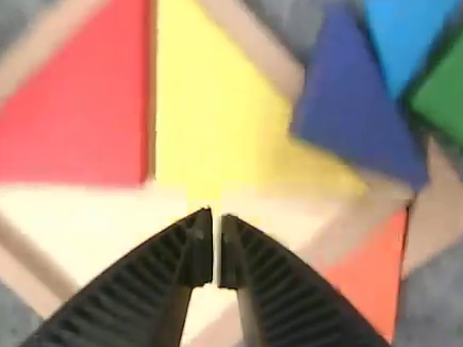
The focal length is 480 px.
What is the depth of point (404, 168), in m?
0.148
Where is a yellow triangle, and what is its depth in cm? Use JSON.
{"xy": [217, 117], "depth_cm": 15.4}
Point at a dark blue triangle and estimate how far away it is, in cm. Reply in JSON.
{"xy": [356, 105], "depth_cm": 14.7}
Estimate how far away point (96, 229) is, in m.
0.169
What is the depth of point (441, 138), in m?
0.159
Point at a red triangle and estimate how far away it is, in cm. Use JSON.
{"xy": [68, 105], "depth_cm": 15.4}
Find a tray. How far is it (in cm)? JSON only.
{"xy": [36, 31], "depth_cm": 15.4}
